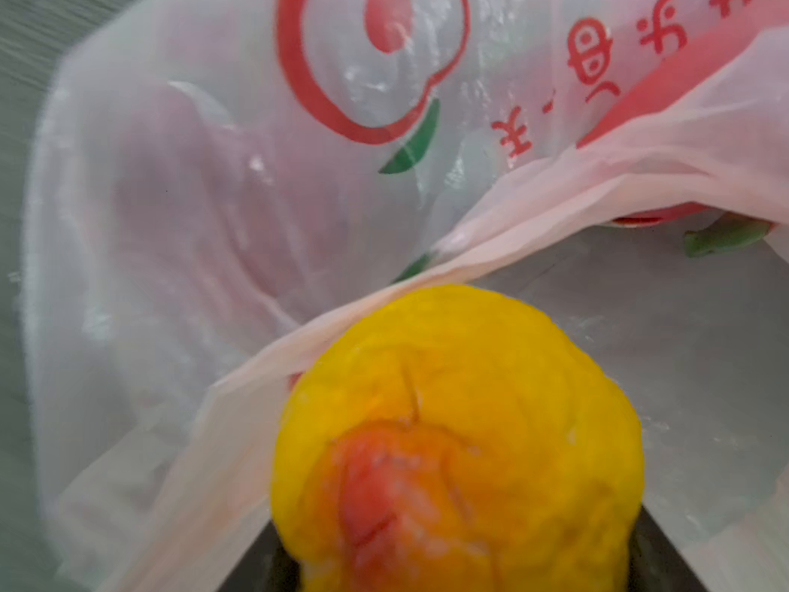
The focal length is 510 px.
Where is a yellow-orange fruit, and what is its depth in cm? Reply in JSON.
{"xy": [456, 459], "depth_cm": 7.0}
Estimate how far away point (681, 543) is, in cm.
20.5
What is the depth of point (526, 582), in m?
0.067
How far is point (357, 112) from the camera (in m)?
0.138
